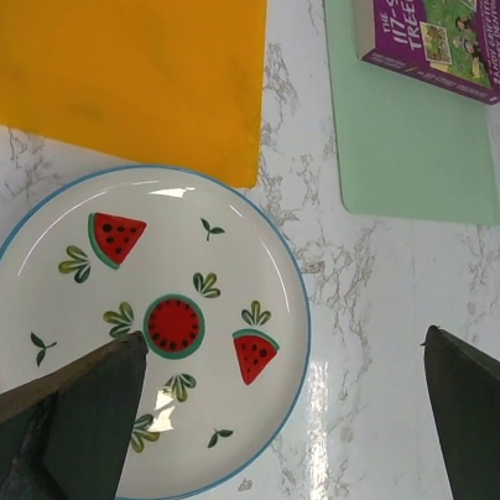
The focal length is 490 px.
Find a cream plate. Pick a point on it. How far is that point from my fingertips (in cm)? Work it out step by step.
Where the fingertips would meet: at (282, 342), depth ≈ 14.9 cm
Cream plate: at (159, 251), depth ≈ 31.5 cm
Ahead = object depth − fingertip depth = 31.5 − 14.9 = 16.6 cm
Right of the fingertips ≈ -8.2 cm
Down from the fingertips ≈ -3.8 cm
Total distance = √(ahead² + right² + down²) = √(16.6² + (-8.2)² + (-3.8)²) = 18.9 cm
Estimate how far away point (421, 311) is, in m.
0.445
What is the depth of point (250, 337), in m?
0.340
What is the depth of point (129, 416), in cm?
13.4
